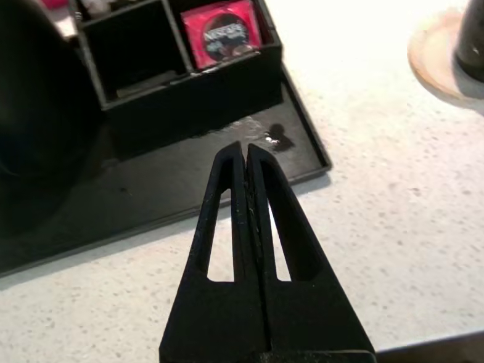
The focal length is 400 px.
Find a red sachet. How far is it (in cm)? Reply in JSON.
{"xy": [222, 26], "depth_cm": 36.4}
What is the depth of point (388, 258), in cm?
32.6
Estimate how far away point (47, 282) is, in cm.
35.3
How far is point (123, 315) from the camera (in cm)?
33.4
